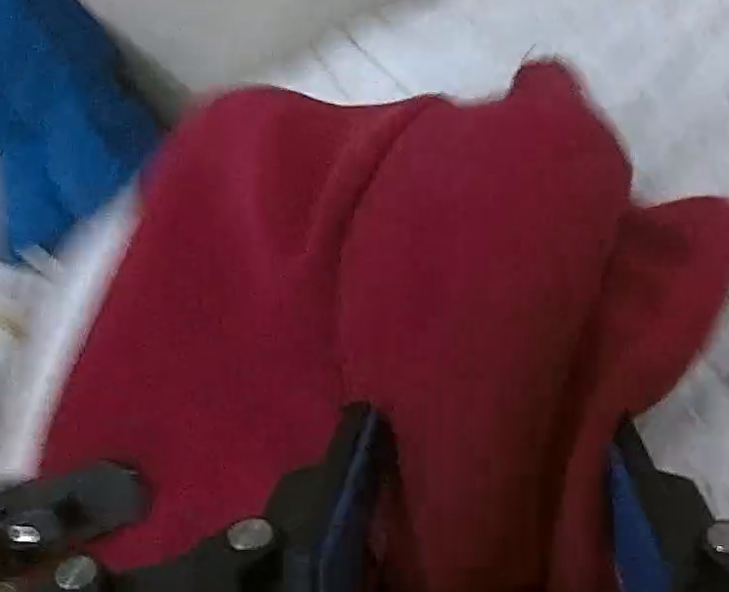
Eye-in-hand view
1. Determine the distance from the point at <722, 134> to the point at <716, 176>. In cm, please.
1.8
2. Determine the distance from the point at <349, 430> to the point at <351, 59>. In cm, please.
37.4
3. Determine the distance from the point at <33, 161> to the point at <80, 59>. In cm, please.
25.3
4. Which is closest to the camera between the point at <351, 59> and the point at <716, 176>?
point at <716, 176>
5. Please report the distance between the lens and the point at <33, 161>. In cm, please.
81.3
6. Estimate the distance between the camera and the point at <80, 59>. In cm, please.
63.6
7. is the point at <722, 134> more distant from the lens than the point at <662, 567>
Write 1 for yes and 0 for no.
1
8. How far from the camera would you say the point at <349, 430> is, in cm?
10.9
